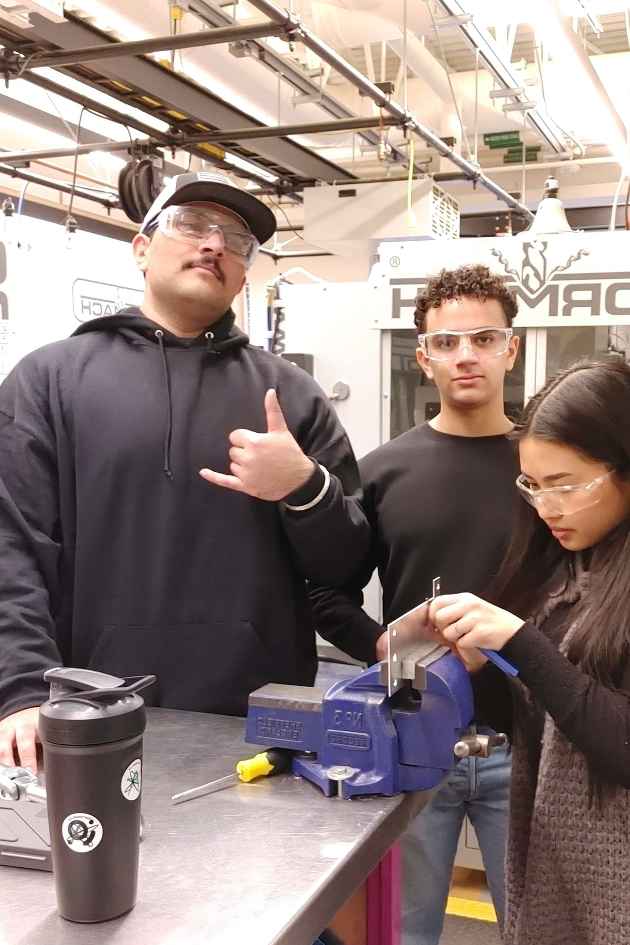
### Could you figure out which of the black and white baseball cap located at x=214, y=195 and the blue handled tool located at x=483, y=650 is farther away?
the black and white baseball cap

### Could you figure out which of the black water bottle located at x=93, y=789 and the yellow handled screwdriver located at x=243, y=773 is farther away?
the yellow handled screwdriver

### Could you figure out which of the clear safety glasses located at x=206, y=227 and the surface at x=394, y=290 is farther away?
the surface at x=394, y=290

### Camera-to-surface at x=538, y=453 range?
1.67 metres

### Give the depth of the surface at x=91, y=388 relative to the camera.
1.82 metres

